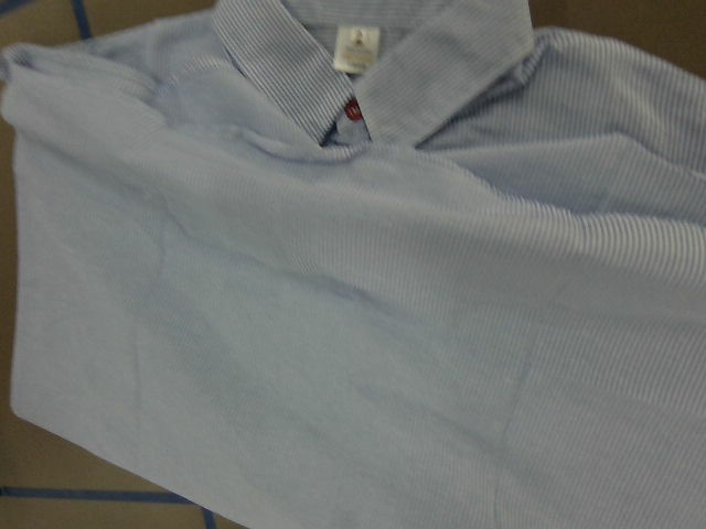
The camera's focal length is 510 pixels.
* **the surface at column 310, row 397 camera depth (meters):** 0.344
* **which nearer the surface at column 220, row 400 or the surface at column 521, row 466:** surface at column 521, row 466
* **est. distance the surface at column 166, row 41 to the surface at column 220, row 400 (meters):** 0.245
